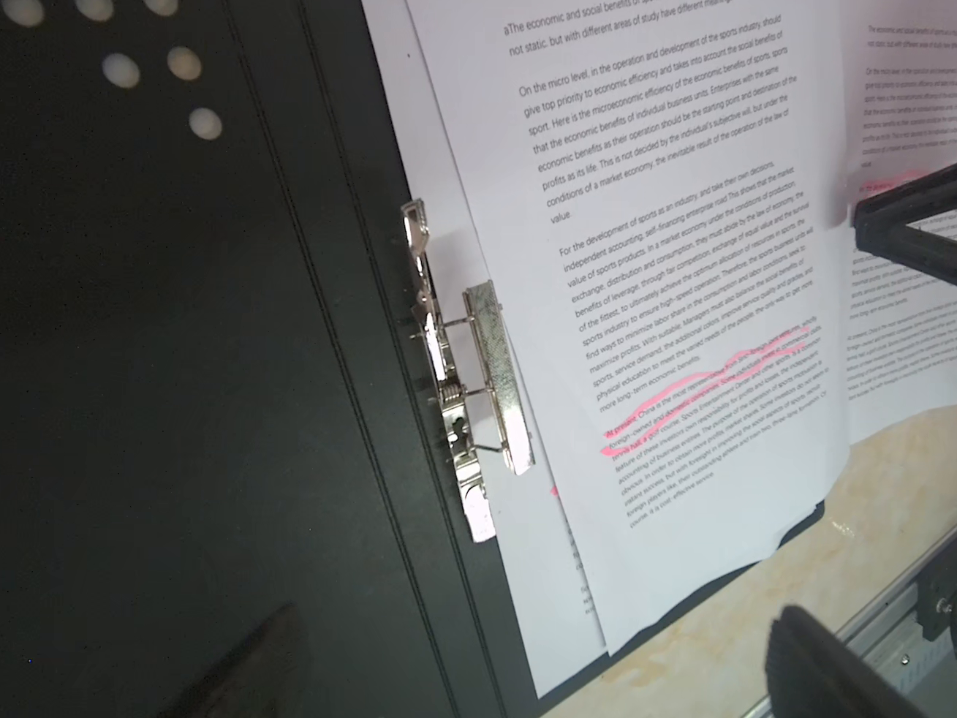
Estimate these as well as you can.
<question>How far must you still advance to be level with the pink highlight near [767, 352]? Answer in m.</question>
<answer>About 0.179 meters</answer>
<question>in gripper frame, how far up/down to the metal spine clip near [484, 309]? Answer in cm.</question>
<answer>Up by 2.5 centimeters</answer>
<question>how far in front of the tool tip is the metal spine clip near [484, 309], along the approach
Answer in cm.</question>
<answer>About 9.4 centimeters</answer>
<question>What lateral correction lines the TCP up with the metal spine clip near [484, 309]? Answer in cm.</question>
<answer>Left by 1.6 centimeters</answer>
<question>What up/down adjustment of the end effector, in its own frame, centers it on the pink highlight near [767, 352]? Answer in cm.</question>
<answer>Down by 3.3 centimeters</answer>
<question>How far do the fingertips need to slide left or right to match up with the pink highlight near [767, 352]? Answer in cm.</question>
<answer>Right by 12.9 centimeters</answer>
